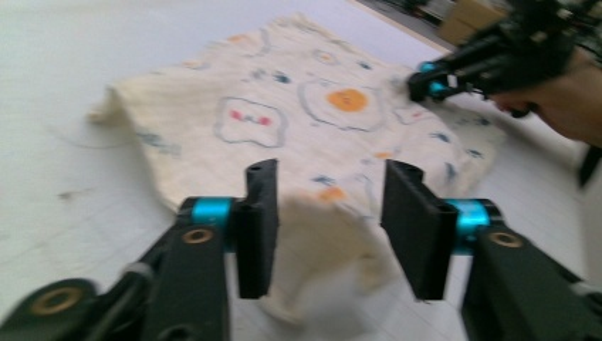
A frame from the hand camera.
Figure out whether the spot at [384, 70] or the spot at [422, 242] is nearer the camera.
Options: the spot at [422, 242] | the spot at [384, 70]
the spot at [422, 242]
Depth of the spot at [514, 186] from the viewer?
Options: 9 centimeters | 15 centimeters | 47 centimeters | 27 centimeters
27 centimeters
Which of these is closer to the viewer: the spot at [472, 81] or the spot at [163, 155]?
Options: the spot at [163, 155] | the spot at [472, 81]
the spot at [163, 155]
